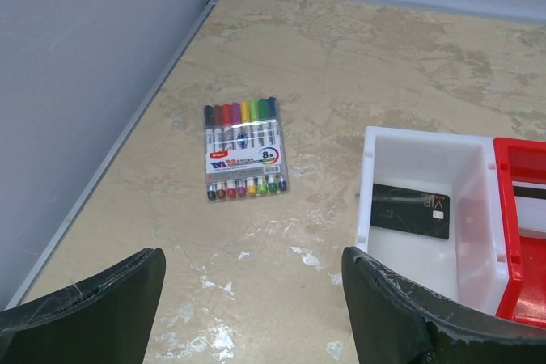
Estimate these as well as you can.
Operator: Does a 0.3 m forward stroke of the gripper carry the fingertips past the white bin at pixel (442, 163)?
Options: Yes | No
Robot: Yes
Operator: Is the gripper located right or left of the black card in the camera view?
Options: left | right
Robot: left
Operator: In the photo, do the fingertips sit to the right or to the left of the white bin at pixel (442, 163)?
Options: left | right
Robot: left
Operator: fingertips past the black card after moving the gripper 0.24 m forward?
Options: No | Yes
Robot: Yes
